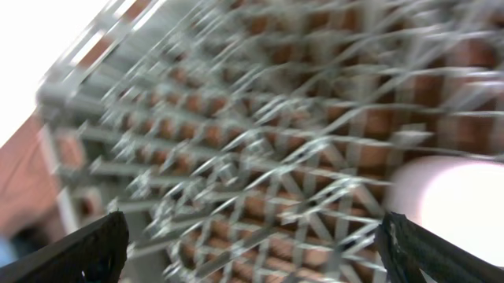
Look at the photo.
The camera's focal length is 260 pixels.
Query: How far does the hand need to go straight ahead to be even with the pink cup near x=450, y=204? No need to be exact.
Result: About 7cm along the axis.
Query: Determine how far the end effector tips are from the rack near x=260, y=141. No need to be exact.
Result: My estimate: 21cm.
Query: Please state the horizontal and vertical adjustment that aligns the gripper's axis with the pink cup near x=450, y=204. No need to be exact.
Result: You'd move 13cm right and 4cm down.
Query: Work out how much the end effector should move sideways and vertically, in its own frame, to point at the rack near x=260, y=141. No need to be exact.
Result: Shift 1cm right and 5cm down.
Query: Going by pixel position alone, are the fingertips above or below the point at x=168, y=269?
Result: The fingertips appear above the point at x=168, y=269 in the picture.
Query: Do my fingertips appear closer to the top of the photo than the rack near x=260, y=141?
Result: No.
